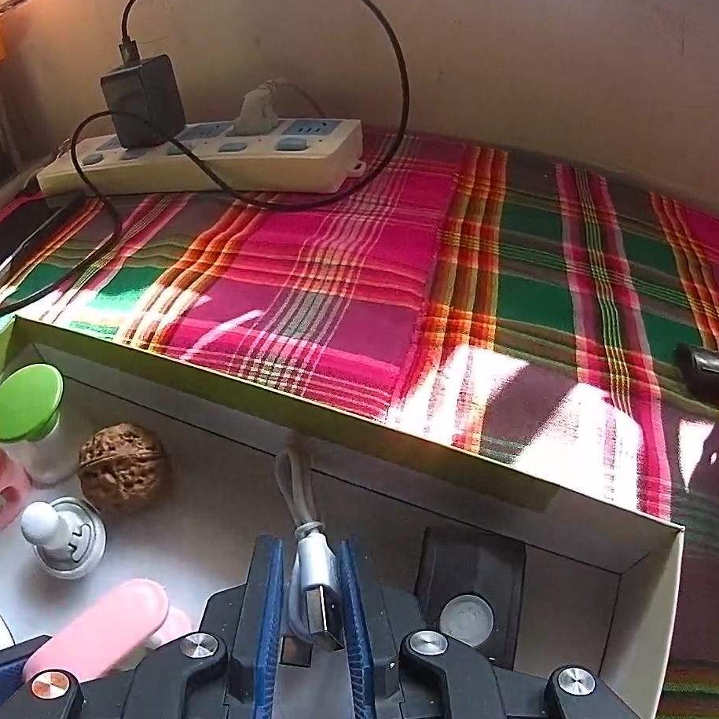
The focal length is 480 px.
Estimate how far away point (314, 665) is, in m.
0.119
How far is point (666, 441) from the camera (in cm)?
14.7
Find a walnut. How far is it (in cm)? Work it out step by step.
Pixel: (122, 460)
Opposite edges: (113, 425), (134, 510)
Size in pixels = sqrt((134 - 113)**2 + (510 - 425)**2) = 88 px
True size ~ 2.7 cm
Depth = focal length * true size / size in pixels = 480 * 2.7 / 88 = 14.7 cm
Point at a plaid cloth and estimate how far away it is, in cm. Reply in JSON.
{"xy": [503, 305], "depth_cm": 19.6}
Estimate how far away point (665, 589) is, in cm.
8.7
